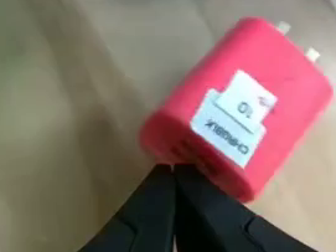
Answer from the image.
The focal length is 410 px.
1. Please report the distance between the lens and the pink-red cube seen at x=238, y=123. Use meters. Round it.
about 0.10 m
2. The pink-red cube seen at x=238, y=123 — how wide is it in reality, in meters? Round it.
about 0.04 m
